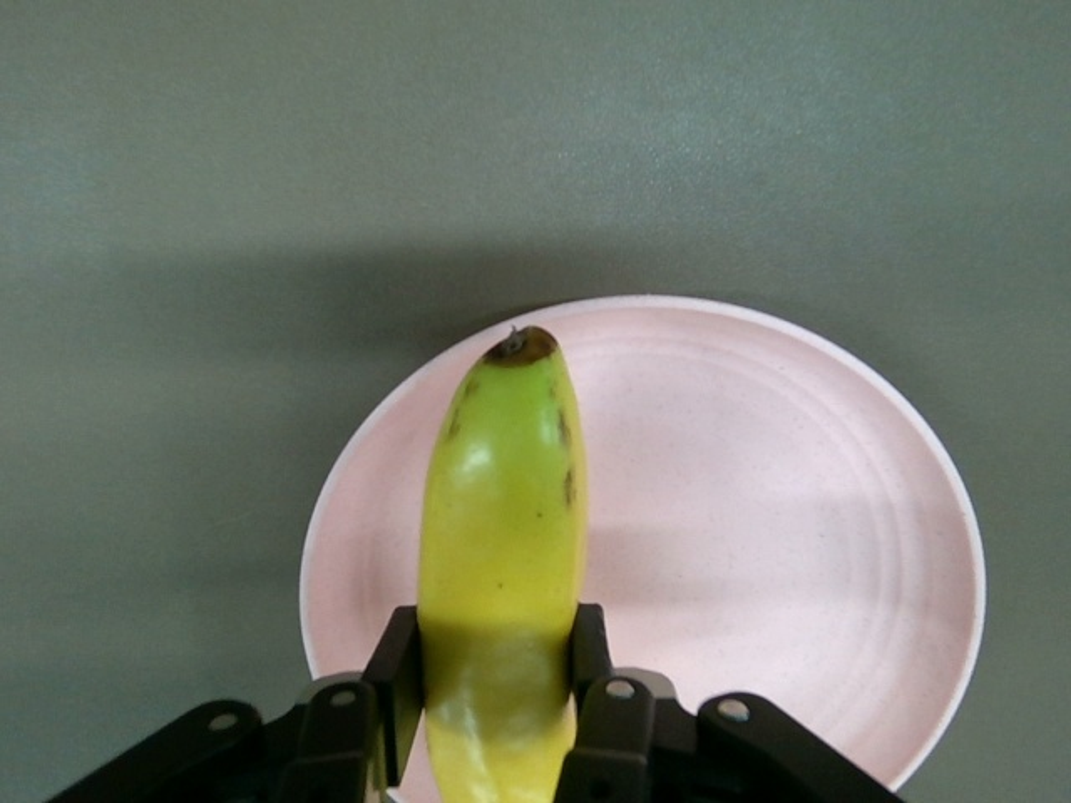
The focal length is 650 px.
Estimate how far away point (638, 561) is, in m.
0.203
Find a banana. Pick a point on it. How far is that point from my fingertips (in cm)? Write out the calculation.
Where the fingertips would meet: at (497, 639), depth ≈ 16.4 cm
Banana: at (504, 527), depth ≈ 13.0 cm
Ahead = object depth - fingertip depth = 13.0 - 16.4 = -3.4 cm
Right of the fingertips ≈ 0.4 cm
Down from the fingertips ≈ -3.5 cm
Total distance = √(ahead² + right² + down²) = √((-3.4)² + 0.4² + (-3.5)²) = 4.9 cm
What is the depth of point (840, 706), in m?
0.206
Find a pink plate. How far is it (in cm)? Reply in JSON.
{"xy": [787, 547], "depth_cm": 19.9}
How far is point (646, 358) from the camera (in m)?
0.182
